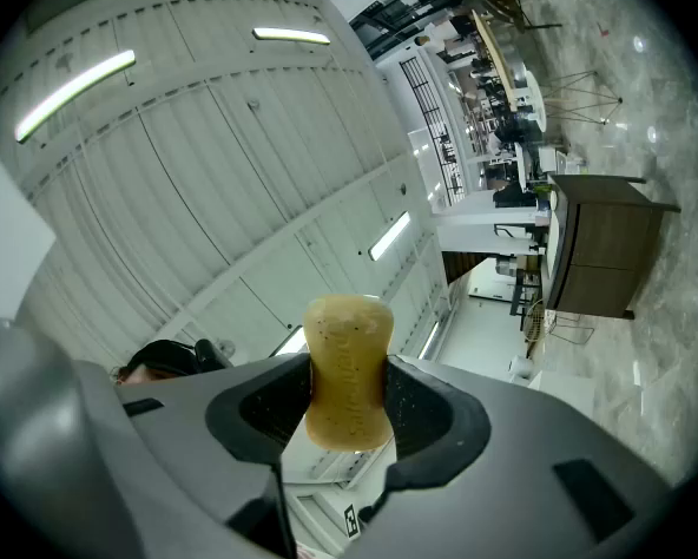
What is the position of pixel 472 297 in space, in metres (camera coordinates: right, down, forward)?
(4.158, 0.668, 5.356)

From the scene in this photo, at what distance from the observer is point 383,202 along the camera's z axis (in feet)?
8.95

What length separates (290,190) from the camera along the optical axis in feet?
5.45

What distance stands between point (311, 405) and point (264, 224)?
1.76 m

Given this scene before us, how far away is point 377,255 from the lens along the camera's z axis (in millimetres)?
2298

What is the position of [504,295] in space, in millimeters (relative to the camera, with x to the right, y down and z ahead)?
(4831, 570, 4563)

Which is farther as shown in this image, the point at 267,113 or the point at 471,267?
the point at 471,267

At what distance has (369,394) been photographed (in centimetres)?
8.4

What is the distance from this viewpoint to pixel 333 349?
8.4 cm

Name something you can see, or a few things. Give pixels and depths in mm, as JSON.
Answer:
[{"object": "soap", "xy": [348, 374], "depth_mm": 83}]

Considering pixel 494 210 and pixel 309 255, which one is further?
pixel 494 210

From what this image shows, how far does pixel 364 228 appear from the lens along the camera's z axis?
2.50 m

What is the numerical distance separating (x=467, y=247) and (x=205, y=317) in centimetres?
473.0

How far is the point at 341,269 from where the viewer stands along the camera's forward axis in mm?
2285

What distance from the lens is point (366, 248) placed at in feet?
8.43

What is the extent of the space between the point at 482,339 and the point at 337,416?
19.447 feet

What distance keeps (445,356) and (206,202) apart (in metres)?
5.87

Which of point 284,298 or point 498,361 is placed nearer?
point 284,298
